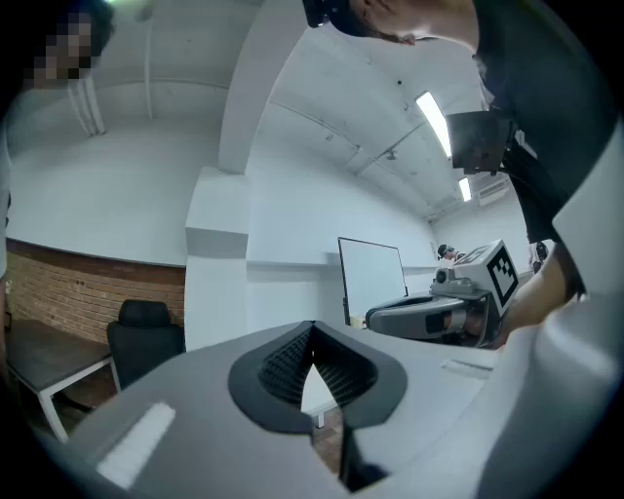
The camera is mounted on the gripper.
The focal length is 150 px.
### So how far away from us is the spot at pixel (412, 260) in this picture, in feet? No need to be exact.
Its depth is about 9 ft.

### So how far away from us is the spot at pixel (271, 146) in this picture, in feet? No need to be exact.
Its depth is about 5 ft.

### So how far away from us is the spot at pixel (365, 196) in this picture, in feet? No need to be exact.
Its depth is about 8 ft.

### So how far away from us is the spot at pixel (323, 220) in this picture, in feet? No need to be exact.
Its depth is about 5 ft.

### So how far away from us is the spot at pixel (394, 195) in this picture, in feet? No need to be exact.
Its depth is about 10 ft.

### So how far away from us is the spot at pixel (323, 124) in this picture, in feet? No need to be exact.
Its depth is about 5 ft.

